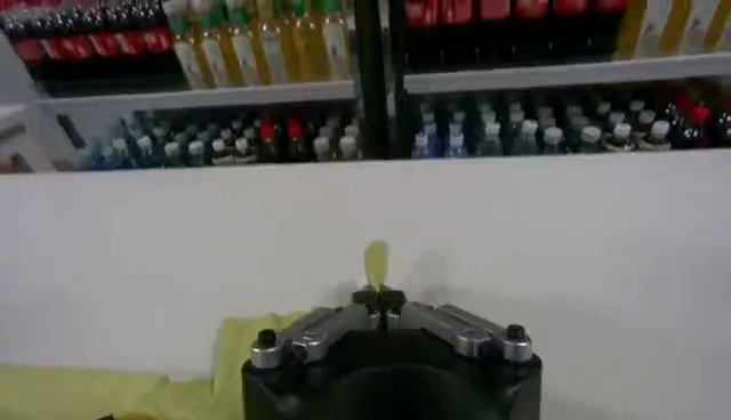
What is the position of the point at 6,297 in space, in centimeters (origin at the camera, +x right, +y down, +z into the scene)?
(-28.2, 6.2, 29.1)

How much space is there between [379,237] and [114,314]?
19.9cm

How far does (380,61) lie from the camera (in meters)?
0.729

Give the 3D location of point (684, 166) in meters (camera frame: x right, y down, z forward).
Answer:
(0.281, -0.046, 0.334)

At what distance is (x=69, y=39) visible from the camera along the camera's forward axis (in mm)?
906

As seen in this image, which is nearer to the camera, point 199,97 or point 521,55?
point 521,55

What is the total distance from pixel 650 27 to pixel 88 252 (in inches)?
37.90

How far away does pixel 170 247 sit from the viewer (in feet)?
1.051

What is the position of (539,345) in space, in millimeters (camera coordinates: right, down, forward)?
(96, 73, 214)

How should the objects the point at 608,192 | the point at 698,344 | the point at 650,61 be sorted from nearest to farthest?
1. the point at 698,344
2. the point at 608,192
3. the point at 650,61

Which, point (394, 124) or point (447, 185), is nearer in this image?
point (447, 185)

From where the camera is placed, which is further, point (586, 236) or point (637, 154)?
point (637, 154)

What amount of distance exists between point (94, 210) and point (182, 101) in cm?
64.5

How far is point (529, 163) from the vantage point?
0.365m

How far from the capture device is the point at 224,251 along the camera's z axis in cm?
30.9

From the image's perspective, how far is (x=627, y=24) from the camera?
734mm

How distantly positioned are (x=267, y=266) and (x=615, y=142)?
850 millimetres

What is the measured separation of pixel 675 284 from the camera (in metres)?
0.237

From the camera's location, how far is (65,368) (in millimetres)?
233

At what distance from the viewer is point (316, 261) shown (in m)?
0.288

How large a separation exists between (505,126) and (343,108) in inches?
17.54

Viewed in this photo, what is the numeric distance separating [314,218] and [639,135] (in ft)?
2.846

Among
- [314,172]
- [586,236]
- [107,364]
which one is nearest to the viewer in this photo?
[107,364]
